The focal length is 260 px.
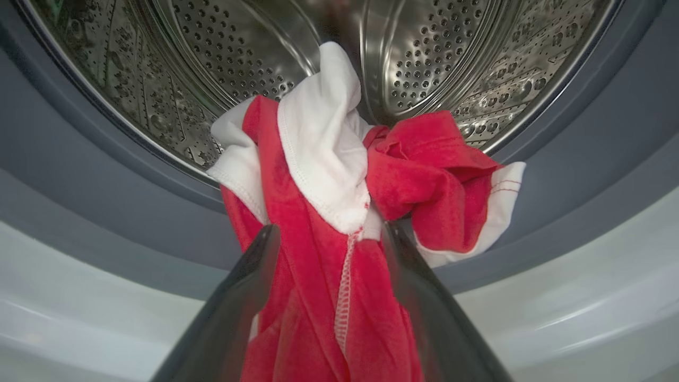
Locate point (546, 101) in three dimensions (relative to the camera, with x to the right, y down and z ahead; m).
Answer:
(0.122, -0.048, 0.148)

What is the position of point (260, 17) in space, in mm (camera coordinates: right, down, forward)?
(-100, -208, 319)

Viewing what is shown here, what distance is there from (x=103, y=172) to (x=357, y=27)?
305 mm

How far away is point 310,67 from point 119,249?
0.315 meters

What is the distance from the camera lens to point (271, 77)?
1.183 ft

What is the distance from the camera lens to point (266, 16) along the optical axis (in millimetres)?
320

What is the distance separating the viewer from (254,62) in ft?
1.138

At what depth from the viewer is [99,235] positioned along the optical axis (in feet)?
0.354

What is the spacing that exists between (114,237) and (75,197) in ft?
0.083

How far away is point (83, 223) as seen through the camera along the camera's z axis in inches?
4.15

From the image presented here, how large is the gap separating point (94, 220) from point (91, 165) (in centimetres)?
3.4

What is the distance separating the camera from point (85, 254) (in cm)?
10.2

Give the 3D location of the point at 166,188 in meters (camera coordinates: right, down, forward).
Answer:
(-0.102, 0.003, 0.150)

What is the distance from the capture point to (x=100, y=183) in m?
0.123

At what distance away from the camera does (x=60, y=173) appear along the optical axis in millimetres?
110

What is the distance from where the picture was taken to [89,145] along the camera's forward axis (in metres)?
0.130
